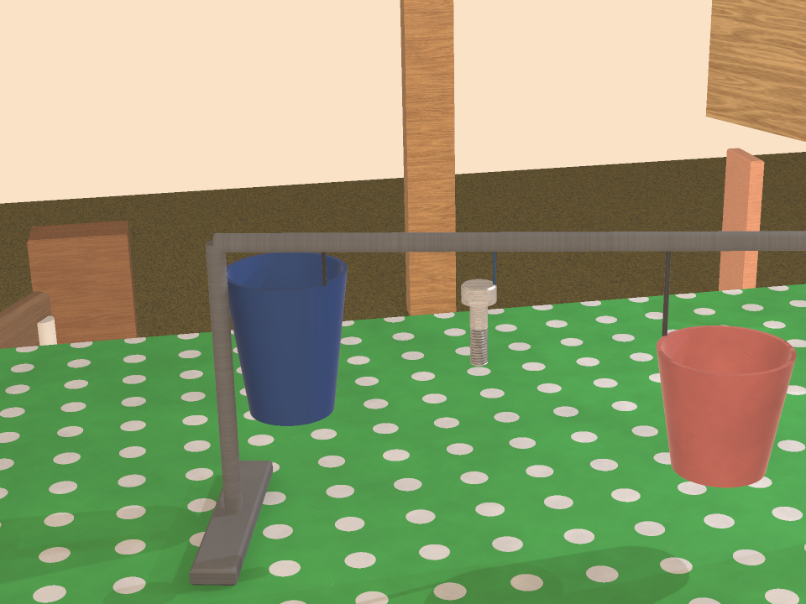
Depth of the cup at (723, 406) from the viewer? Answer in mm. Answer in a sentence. Relative to the camera, the cup at (723, 406) sits at a depth of 826 millimetres.
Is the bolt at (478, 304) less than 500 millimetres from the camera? no
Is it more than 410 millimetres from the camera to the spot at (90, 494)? yes
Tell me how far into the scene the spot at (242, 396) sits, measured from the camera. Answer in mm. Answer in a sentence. From the viewpoint of this photo, the spot at (242, 396) is 1160 millimetres away.
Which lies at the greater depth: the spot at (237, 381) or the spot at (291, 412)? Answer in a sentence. Between the spot at (237, 381) and the spot at (291, 412), the object deeper in the scene is the spot at (237, 381).
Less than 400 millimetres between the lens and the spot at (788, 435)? no
